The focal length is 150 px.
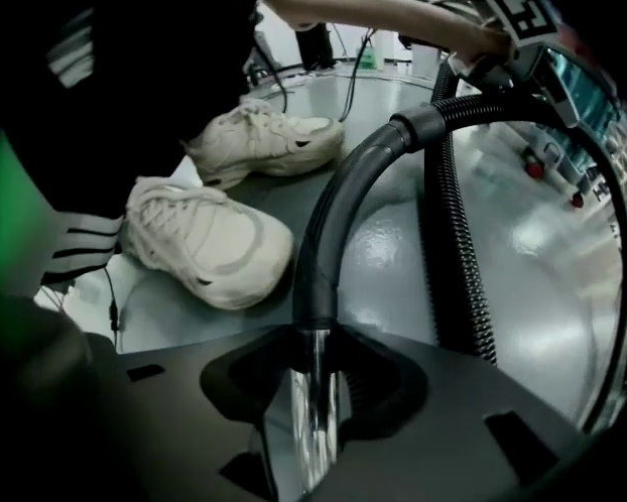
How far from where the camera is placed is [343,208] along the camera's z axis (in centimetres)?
9.4

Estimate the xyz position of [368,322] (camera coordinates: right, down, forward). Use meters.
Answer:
(0.046, 0.060, 0.118)

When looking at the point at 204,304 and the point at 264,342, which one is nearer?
the point at 264,342

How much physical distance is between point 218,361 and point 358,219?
152mm

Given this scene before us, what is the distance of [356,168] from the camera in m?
0.096

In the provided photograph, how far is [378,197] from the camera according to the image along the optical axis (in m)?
0.155

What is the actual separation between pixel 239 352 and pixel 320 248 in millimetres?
68

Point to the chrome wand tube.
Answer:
(312,415)

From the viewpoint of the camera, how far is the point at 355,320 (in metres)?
0.119

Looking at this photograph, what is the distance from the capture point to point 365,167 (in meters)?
0.096

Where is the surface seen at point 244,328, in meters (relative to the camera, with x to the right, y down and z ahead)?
(-0.065, 0.072, 0.126)

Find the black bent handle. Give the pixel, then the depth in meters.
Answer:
(336, 213), 0.093 meters

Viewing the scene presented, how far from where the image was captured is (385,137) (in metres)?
0.098

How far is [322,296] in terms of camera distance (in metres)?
0.089

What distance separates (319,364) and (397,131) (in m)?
0.184

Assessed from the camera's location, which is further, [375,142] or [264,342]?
[375,142]

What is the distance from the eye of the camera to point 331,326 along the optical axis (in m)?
0.087

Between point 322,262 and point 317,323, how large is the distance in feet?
0.121
